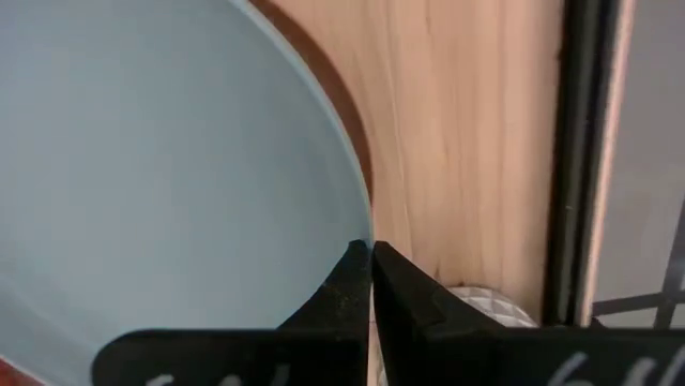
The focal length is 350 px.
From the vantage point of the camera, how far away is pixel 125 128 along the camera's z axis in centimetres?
14.8

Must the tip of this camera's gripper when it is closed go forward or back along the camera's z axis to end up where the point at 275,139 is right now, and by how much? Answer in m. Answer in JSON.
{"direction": "forward", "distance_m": 0.035}

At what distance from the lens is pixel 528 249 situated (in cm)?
25.5

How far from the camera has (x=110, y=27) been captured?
0.423ft

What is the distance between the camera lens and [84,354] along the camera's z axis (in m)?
0.181

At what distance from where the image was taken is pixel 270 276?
0.165 metres

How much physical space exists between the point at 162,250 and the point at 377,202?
13.3 cm

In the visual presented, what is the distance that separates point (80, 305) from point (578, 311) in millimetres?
333

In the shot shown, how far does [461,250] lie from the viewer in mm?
252

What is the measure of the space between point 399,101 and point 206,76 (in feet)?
0.393

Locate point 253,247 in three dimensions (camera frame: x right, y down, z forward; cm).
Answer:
(-4.2, 2.5, 16.5)

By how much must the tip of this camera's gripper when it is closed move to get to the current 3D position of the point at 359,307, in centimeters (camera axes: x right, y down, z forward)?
(-0.7, 0.3, -4.3)

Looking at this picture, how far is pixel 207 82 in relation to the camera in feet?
0.447

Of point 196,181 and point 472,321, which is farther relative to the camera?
point 196,181

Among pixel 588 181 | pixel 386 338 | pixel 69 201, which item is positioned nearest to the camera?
pixel 386 338

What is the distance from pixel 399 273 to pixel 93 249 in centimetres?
16.4

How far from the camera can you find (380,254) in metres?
0.093

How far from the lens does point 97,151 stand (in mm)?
153

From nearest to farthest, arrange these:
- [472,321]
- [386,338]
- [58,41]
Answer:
1. [472,321]
2. [386,338]
3. [58,41]

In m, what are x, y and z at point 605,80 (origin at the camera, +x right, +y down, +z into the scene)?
(0.160, -0.069, 0.207)

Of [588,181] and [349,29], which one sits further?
[588,181]

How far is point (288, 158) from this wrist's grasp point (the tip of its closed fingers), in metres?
0.060

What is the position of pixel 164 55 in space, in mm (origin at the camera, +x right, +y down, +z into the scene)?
(-68, -54, 133)

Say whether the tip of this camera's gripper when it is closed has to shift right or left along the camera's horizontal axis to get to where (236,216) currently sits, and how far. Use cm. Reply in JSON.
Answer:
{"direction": "left", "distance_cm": 5.9}

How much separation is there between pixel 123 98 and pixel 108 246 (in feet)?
0.248

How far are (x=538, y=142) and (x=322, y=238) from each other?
6.50 inches

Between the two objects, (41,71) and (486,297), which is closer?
(41,71)
